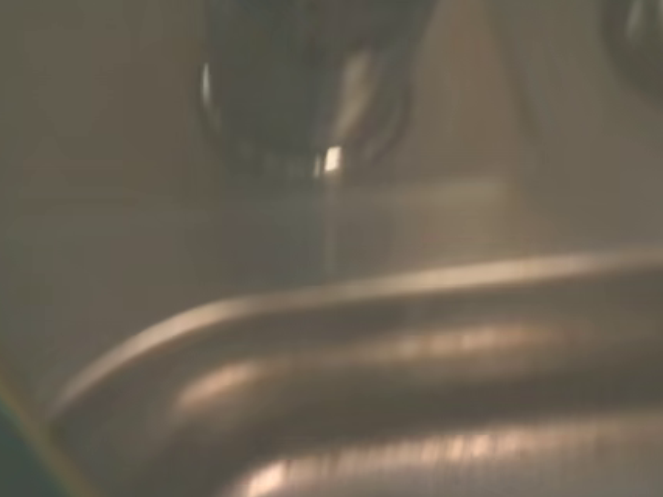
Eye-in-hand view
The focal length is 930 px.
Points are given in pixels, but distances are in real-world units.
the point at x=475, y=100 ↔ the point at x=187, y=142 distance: 8.8 cm
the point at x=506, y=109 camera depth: 28.2 cm
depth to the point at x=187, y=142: 27.1 cm
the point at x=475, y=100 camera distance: 28.2 cm
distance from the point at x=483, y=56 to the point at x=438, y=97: 2.0 cm
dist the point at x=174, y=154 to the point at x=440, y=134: 7.9 cm
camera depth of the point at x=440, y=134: 27.8 cm
